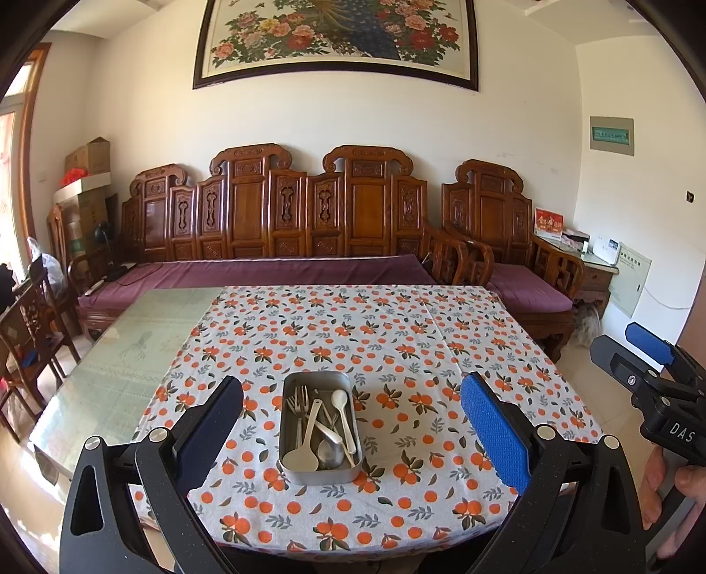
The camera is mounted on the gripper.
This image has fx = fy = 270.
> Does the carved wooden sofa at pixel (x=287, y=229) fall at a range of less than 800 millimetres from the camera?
No
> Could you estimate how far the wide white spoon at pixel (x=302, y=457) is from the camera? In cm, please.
37.5 centimetres or so.
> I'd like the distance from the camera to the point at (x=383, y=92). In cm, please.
I'd say 125.7 centimetres.
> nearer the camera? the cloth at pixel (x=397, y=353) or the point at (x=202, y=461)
The point at (x=202, y=461), it seems.
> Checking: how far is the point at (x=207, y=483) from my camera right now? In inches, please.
That's 12.5 inches.
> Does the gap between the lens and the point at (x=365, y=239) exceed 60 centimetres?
Yes
